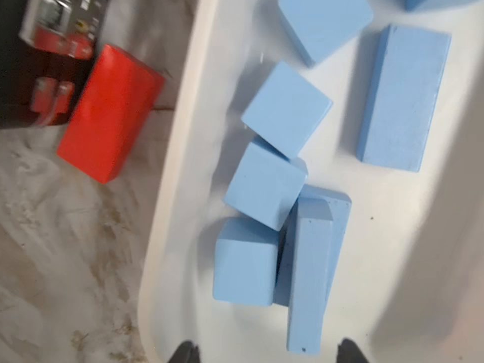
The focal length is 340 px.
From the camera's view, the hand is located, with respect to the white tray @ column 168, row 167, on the right.
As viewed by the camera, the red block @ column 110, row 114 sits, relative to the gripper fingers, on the left.
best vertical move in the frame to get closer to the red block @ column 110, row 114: up
